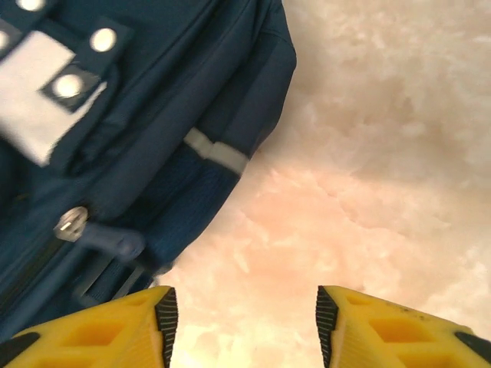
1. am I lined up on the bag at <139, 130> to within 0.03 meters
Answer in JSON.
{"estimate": false}
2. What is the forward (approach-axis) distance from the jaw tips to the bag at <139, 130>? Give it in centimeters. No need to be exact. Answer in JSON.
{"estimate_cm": 9}
